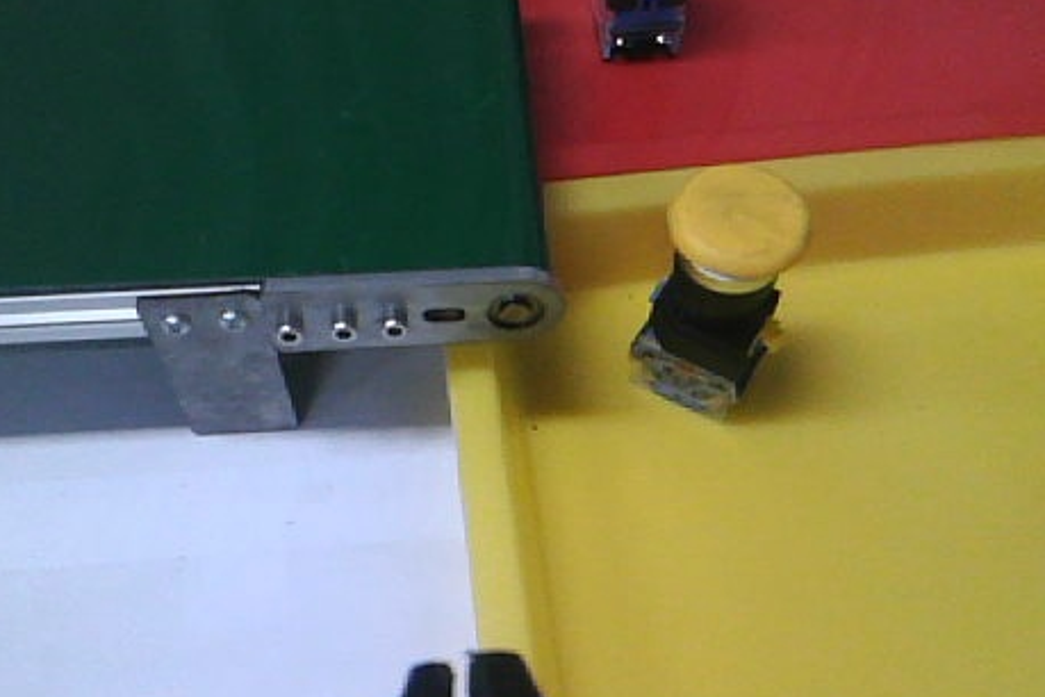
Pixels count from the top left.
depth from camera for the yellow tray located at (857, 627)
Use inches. 12.5
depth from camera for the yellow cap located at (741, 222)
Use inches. 11.6
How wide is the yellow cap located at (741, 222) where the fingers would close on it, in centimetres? 3.5
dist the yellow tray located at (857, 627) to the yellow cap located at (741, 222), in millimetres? 119
